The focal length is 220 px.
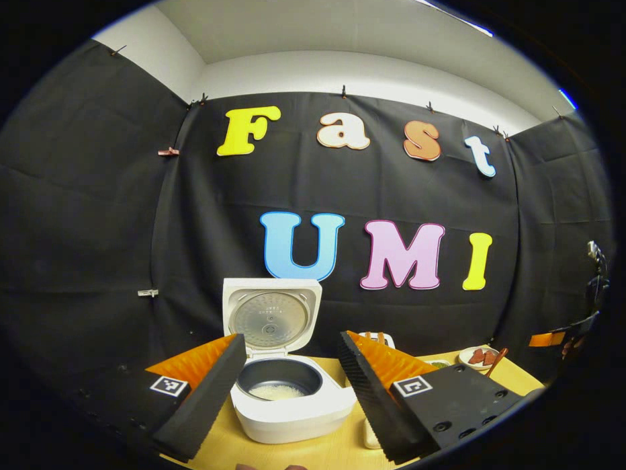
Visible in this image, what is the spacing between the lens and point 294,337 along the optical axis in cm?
52.1

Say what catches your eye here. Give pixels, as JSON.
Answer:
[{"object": "white rice cooker", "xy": [295, 411]}]

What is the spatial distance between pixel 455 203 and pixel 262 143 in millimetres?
912

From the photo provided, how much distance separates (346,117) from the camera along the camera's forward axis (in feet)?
2.836

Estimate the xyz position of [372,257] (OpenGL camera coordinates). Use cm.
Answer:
(23.2, -9.7, -80.7)

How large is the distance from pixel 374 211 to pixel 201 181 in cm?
75.9

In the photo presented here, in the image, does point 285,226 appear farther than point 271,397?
Yes

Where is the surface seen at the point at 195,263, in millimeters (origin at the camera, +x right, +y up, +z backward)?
(-502, -142, -812)

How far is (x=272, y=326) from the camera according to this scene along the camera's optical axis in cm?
49.3

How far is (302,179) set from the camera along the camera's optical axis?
840 millimetres

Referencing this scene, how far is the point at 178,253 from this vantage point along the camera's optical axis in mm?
811

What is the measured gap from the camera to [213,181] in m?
0.849

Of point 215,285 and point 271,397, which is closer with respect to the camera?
point 271,397

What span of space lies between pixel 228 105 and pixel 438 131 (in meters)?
1.109

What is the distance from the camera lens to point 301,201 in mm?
831

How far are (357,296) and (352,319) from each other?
0.353ft

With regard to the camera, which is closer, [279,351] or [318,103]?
[279,351]

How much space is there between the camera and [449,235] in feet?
2.605
